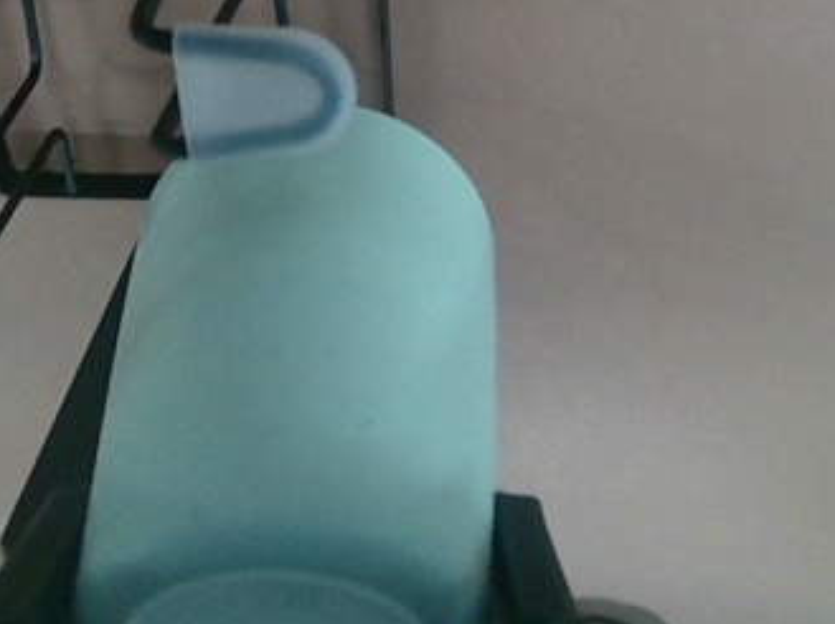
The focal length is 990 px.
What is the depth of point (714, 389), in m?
0.362
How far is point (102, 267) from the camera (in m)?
0.350
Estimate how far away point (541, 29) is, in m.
0.288
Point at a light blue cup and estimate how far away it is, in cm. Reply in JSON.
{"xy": [285, 572], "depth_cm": 11.7}
